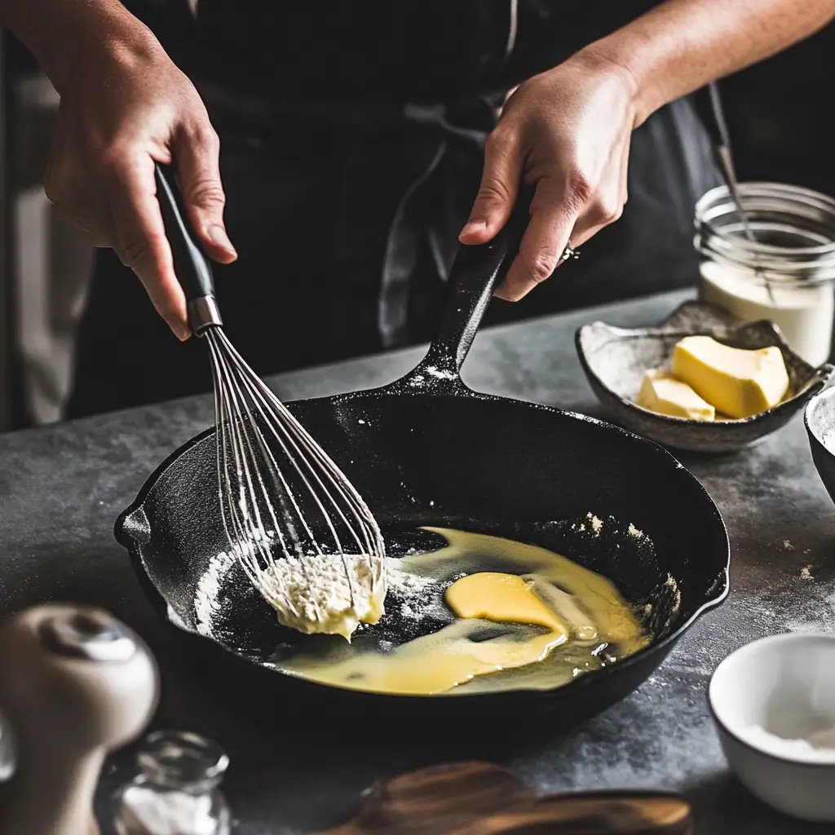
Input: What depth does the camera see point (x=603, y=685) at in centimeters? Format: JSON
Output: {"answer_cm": 67.8}
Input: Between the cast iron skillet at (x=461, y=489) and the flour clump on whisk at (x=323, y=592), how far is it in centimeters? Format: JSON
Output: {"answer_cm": 13.3}
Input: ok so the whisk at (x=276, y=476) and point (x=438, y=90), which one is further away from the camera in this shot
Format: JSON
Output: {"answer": "point (x=438, y=90)"}
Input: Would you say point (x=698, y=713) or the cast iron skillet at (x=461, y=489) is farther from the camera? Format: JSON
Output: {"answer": "cast iron skillet at (x=461, y=489)"}
